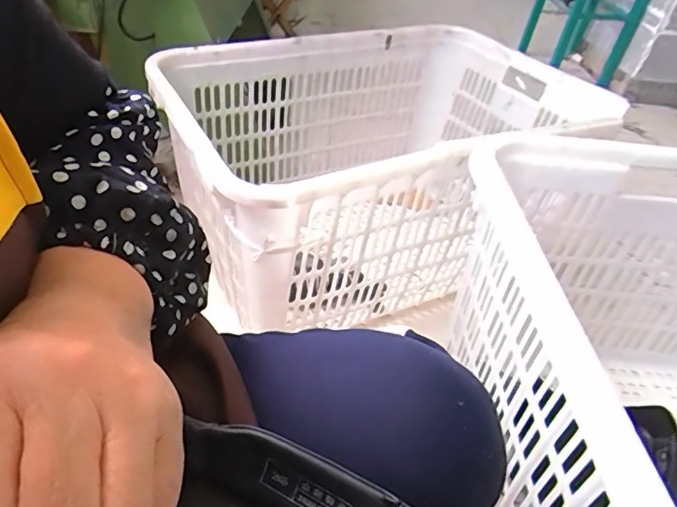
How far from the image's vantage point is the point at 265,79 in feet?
3.251

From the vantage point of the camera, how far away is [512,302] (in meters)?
0.610

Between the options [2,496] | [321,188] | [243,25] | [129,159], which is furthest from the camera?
[243,25]

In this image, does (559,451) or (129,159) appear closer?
(129,159)

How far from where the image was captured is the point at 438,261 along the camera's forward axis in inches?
34.93

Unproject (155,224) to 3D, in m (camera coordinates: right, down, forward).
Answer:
(-0.101, -0.016, 0.266)

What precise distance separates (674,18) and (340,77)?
150.8cm

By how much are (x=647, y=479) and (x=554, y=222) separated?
1.566ft

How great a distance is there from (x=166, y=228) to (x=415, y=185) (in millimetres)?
522

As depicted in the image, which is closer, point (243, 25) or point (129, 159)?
point (129, 159)

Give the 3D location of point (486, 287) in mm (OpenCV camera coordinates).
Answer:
(192, 46, 695)

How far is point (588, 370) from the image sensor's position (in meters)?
0.461

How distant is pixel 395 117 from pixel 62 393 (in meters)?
1.150

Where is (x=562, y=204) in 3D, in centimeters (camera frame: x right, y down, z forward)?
(31.8, -7.0, 77.6)

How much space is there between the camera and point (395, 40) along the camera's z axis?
3.413ft

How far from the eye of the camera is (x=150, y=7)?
89.9 cm

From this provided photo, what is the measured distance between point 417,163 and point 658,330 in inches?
22.07

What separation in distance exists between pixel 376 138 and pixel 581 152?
554mm

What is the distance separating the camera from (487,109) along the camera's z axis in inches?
45.51

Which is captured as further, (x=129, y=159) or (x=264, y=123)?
(x=264, y=123)

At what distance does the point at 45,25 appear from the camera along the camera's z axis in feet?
0.975

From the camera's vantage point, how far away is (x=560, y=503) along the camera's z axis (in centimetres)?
48.1

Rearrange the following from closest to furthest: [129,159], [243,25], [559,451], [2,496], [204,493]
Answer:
[2,496], [204,493], [129,159], [559,451], [243,25]
